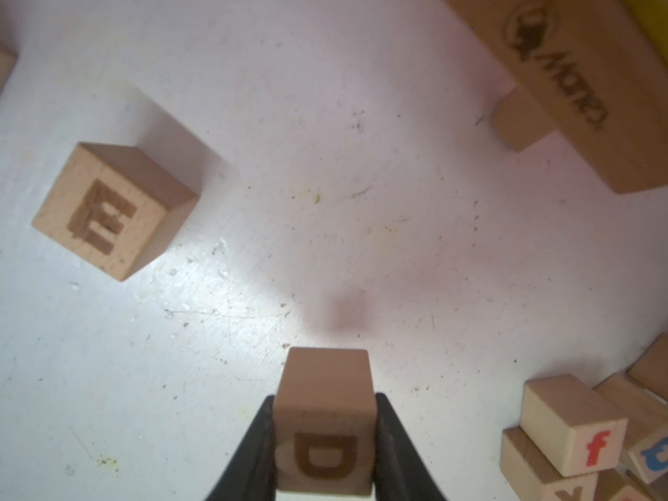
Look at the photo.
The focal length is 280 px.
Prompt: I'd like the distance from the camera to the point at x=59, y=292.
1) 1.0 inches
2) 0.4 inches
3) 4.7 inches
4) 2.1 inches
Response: 3

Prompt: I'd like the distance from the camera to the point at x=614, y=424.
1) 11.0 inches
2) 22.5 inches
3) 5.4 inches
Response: 3

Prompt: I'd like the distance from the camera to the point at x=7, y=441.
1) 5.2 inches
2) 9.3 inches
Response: 1

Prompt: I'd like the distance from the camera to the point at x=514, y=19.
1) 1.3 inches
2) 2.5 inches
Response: 2

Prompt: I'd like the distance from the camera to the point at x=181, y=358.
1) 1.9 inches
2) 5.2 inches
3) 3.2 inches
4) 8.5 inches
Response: 2

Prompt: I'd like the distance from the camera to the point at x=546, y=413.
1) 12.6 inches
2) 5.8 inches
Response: 2

